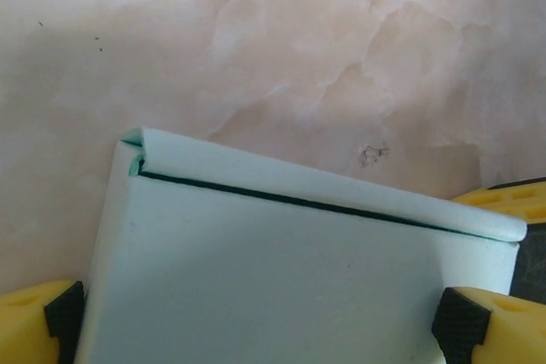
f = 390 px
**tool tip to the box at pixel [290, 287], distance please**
0.7 in

